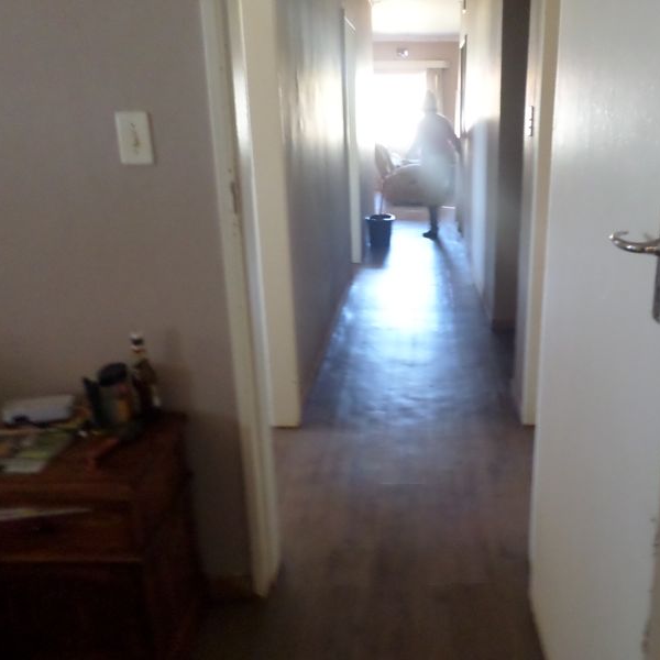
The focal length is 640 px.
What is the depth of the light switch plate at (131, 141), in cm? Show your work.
Opposite edges: (131, 110), (137, 165)
Physical span ≈ 11.9 cm
Span in the image = √((137 - 131)² + (165 - 110)²) = 55 px
Depth = focal length × physical span / span in the image = 640 × 11.9 / 55 = 138.5 cm
